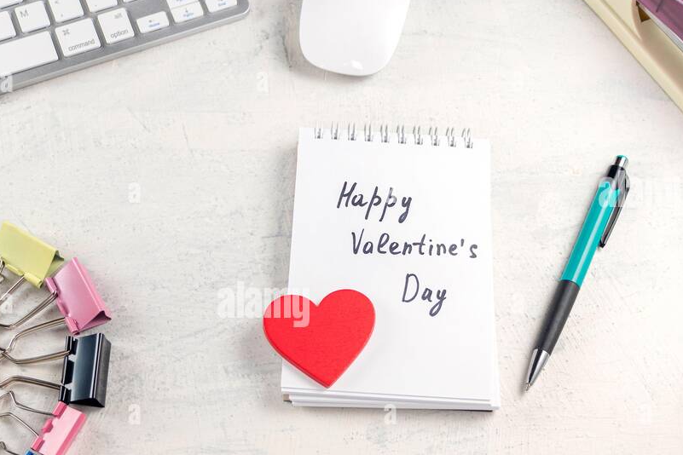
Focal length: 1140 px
Prompt: The ballpoint pen: how long, in cm? Leave out the unit.
Response: 13.0

Prompt: the ballpoint pen, width
Use cm. Leave out the unit.
Response: 1.1

Prompt: Confirm or deny: the white notepad is wider than 20 cm. Reply YES or NO.
Response: NO.

Prompt: Guess how far the white notepad is from the lens. Use cm. Leave out the unit.
Response: 58.7

